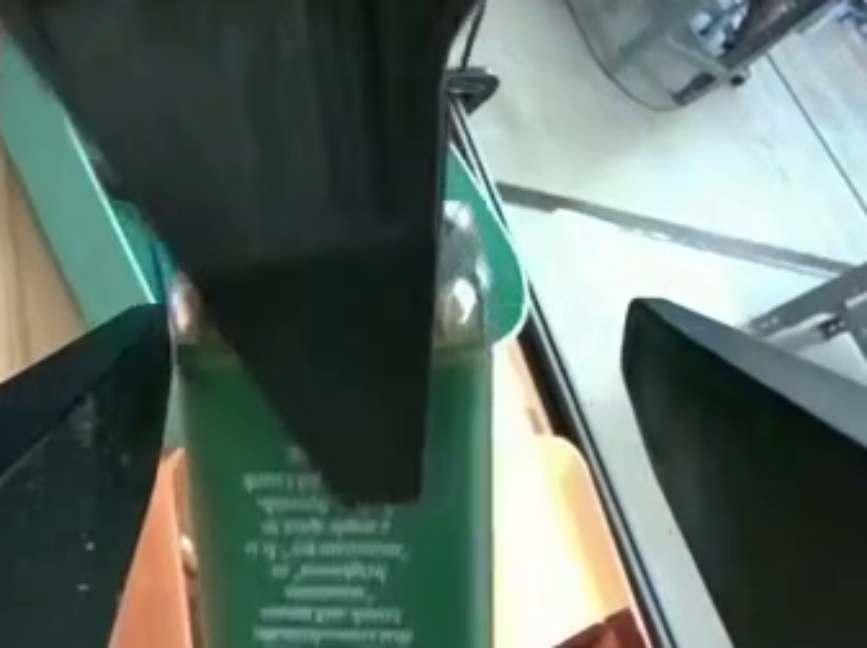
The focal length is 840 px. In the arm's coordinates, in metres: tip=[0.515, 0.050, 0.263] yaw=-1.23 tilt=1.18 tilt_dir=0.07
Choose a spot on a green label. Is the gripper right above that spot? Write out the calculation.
Green label: pixel (317, 518)
Spot straight below the gripper: (418, 346)
Offset right in the image ≈ -0.002 m
Offset up in the image ≈ -0.015 m
Image right, in the arm's axes = (cos(yaw), sin(yaw)) = (cos(-1.23), sin(-1.23)) = (0.334, -0.942)
Image up, in the arm's axes = (-sin(yaw), cos(yaw)) = (0.942, 0.334)
Move = offset right × image right + offset up × image up = -0.002 × (0.334, -0.942) + (-0.015) × (0.942, 0.334) = (-0.015, -0.003) m
Goal = tip + move = (0.515, 0.050) + (-0.015, -0.003) = (0.500, 0.047) m
Distance to move = √((-0.015)² + (-0.003)²) = 0.015 m
Lined up (within 0.02 m)? 0.015 < 0.02, so yes
